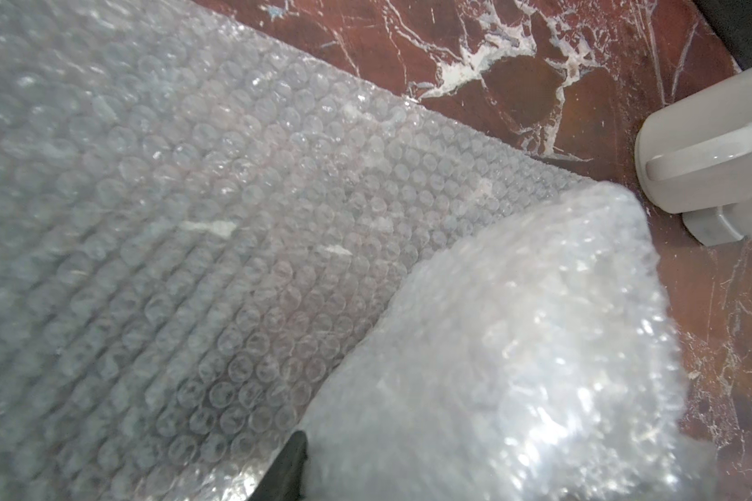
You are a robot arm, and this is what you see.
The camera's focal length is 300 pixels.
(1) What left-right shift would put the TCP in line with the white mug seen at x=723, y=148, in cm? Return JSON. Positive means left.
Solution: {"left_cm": -21.5}
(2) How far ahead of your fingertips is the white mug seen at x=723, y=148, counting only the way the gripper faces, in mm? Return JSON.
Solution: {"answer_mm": 136}
